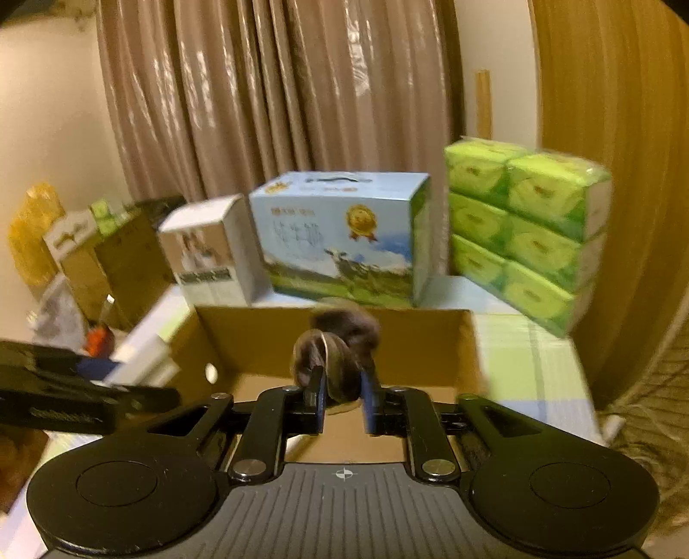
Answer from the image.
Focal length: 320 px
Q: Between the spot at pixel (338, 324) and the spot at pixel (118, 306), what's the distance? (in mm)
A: 1207
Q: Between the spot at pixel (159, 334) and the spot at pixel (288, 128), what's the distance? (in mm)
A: 1037
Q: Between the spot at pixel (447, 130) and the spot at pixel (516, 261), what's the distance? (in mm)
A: 900
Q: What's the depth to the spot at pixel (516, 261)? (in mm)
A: 442
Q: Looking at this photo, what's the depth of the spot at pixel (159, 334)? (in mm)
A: 549
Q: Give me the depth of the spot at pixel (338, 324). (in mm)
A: 153
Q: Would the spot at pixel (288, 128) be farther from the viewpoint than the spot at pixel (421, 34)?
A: yep
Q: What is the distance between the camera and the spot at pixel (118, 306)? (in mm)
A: 1009
